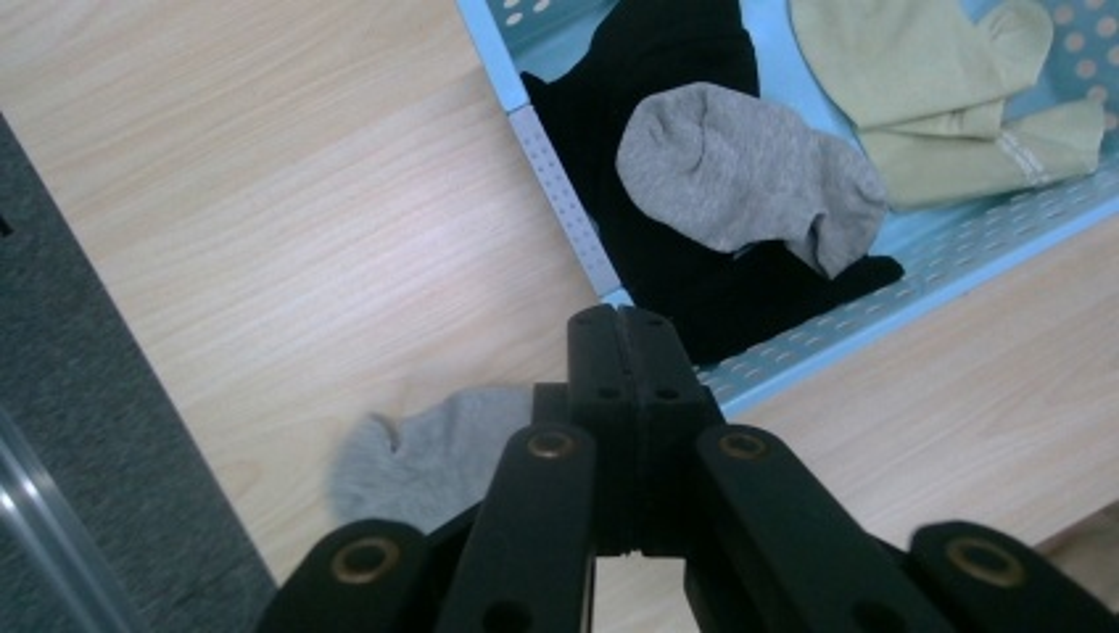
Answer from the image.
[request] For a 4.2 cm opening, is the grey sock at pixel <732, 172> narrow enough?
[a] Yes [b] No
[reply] [b] No
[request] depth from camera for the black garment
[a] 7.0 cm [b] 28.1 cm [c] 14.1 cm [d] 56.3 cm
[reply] [b] 28.1 cm
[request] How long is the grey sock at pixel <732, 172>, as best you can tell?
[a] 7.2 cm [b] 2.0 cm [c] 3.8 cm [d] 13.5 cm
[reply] [d] 13.5 cm
